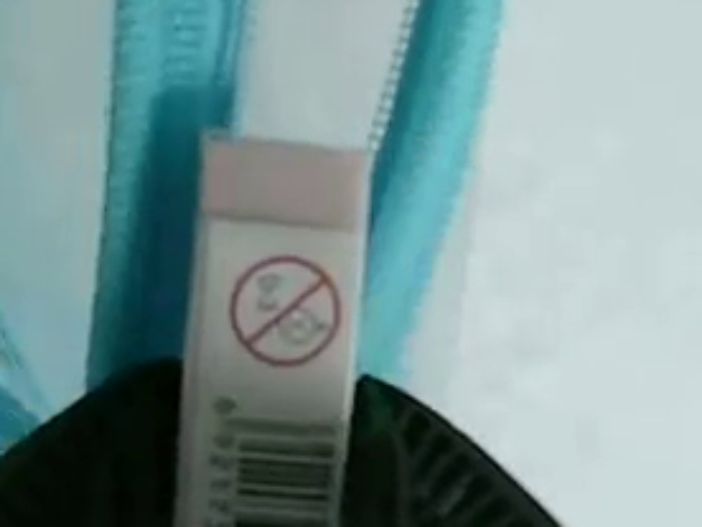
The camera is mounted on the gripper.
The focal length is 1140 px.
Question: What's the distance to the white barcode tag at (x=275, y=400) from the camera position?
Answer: About 12.4 cm

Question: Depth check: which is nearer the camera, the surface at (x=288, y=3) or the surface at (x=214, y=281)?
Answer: The surface at (x=214, y=281)

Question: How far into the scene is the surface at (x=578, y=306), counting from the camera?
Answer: About 30.1 cm

